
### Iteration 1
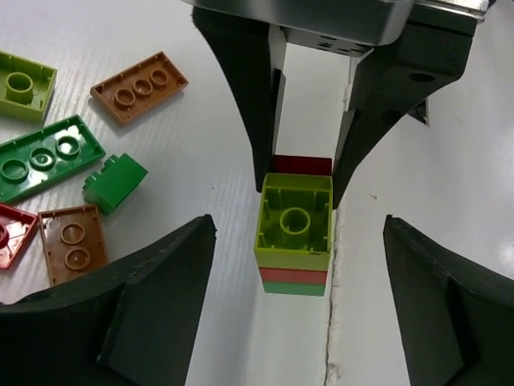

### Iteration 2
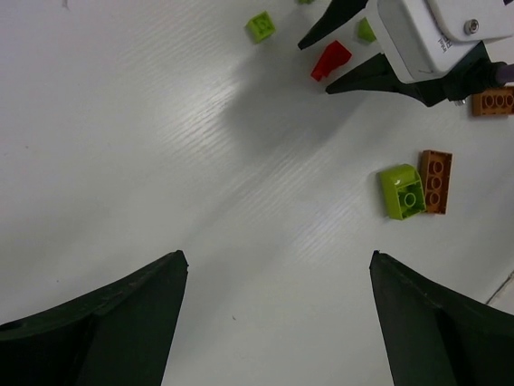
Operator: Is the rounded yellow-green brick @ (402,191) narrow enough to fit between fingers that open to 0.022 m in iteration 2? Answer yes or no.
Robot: no
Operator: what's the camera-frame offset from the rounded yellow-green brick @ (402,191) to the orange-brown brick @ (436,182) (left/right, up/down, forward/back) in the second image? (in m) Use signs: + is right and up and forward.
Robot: [+0.042, +0.011, +0.023]
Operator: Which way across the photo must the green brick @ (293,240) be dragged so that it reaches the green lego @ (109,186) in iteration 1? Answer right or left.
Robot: left
